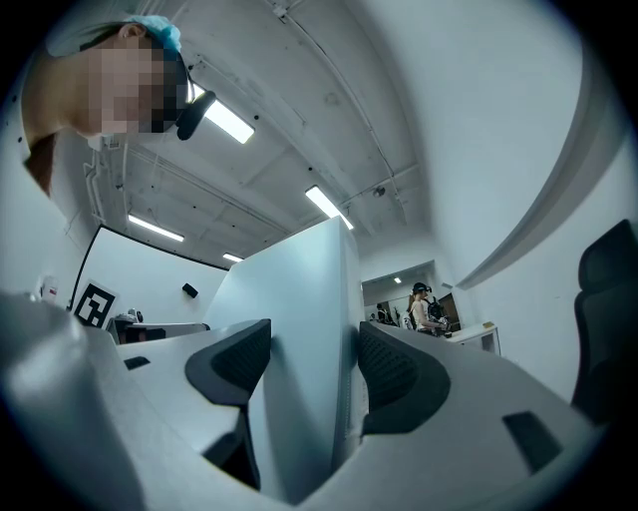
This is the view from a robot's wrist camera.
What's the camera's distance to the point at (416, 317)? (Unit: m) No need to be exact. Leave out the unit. 1.7
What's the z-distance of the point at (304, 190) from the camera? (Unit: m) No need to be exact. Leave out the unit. 2.7
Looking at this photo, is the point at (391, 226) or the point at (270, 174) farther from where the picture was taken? point at (391, 226)
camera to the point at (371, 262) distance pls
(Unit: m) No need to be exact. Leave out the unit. 3.5
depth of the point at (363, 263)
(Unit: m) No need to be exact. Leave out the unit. 3.6
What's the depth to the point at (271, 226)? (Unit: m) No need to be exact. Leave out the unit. 3.3
